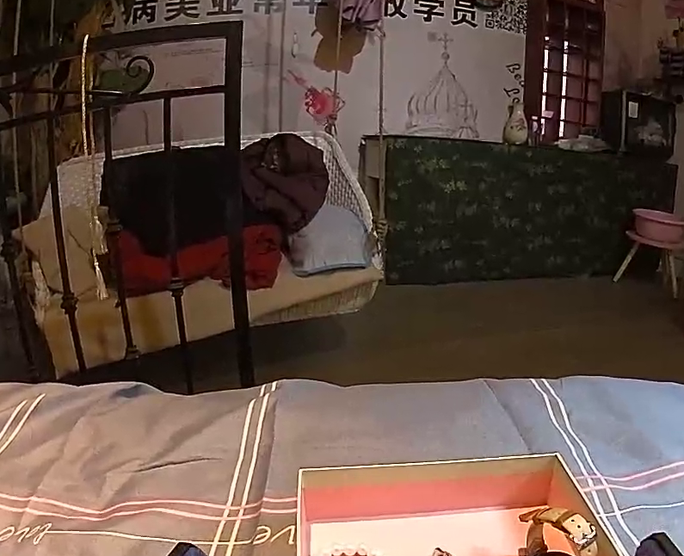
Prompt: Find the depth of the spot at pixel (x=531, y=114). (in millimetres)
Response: 2936 mm

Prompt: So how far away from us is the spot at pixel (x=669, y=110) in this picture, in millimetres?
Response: 2840 mm

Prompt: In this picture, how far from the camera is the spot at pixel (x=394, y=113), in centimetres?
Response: 279.4 cm

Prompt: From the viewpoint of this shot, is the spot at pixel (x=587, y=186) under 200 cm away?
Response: no

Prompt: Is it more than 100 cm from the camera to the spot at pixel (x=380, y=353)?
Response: yes

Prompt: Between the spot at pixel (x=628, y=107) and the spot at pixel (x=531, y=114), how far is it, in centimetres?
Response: 61.7 cm

